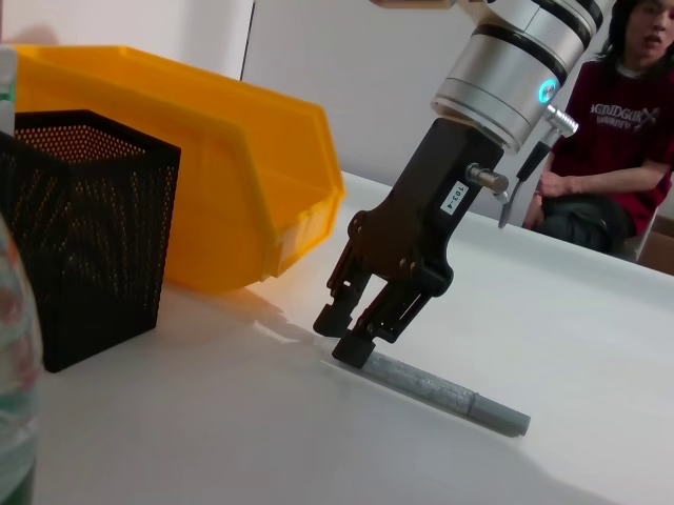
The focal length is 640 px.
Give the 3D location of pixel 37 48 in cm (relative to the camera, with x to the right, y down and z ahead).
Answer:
(-20.1, -14.2, 44.5)

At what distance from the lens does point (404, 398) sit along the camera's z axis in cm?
36.8

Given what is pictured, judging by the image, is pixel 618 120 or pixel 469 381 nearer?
pixel 469 381

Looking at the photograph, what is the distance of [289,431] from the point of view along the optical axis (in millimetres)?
316

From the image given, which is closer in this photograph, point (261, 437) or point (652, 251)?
point (261, 437)

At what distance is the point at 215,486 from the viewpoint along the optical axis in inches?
10.74

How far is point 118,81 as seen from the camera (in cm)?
52.5

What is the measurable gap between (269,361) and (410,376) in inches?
3.25

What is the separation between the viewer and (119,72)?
0.523 m

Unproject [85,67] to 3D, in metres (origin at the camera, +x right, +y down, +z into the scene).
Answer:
(-0.185, -0.142, 0.490)

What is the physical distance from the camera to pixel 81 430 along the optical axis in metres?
0.285

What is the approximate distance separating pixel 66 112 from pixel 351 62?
498 mm

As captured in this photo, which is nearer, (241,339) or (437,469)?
(437,469)

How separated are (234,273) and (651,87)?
5.924 feet

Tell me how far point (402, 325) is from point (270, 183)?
195mm

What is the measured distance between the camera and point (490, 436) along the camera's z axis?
1.159ft

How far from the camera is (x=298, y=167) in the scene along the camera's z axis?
19.69 inches
